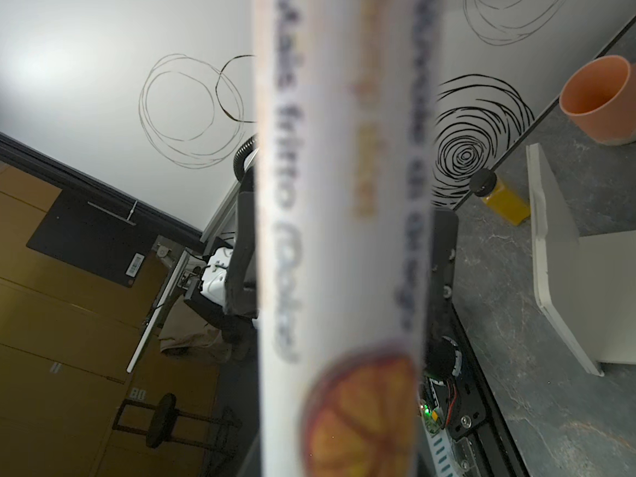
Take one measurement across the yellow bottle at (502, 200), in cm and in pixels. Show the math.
True span ≈ 11.3 cm
Edges: (474, 174), (523, 220)
Apparent span = √((523 − 474)² + (220 − 174)²) = 67 px
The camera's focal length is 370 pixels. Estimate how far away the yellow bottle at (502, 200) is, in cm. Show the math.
Distance from the camera = focal length × true span / apparent span = 370 × 11.3 / 67 = 62.4 cm
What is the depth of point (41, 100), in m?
0.660
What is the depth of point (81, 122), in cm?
68.6
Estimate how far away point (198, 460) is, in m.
0.065
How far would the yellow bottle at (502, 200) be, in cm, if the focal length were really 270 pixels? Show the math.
Distance from the camera = focal length × true span / apparent span = 270 × 11.3 / 67 = 45.5 cm
